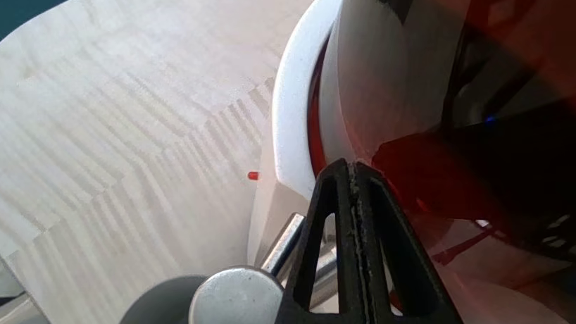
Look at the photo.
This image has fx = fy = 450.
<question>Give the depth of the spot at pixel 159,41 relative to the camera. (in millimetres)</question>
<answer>approximately 456 millimetres</answer>
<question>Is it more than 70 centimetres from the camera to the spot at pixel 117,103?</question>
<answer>no</answer>
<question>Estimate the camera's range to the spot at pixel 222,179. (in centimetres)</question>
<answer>approximately 40.2 centimetres</answer>
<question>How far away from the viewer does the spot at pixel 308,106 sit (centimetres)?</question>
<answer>approximately 17.2 centimetres</answer>
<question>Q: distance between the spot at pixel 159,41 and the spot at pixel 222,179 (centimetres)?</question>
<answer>approximately 15.9 centimetres</answer>
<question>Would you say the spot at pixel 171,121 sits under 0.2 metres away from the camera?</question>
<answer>no</answer>
